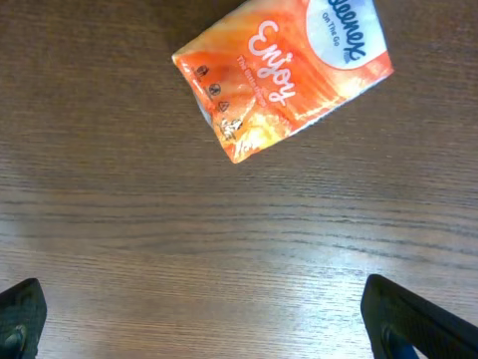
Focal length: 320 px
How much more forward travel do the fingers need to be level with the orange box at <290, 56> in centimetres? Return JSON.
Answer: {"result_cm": 6}
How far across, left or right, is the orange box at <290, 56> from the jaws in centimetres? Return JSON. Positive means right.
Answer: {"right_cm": 3}
